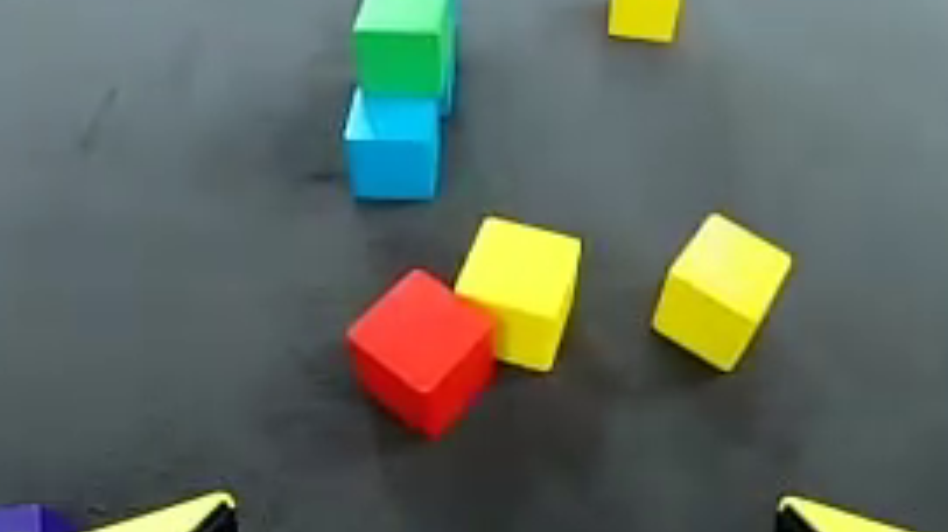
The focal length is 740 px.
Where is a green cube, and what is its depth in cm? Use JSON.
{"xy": [404, 33], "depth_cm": 23.8}
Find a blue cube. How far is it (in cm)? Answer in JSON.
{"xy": [393, 145], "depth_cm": 24.8}
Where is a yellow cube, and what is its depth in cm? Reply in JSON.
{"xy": [519, 274], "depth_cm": 21.1}
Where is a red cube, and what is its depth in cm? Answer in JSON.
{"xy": [425, 355], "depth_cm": 19.4}
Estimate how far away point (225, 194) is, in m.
0.269
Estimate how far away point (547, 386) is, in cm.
22.1
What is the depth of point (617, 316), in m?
0.238
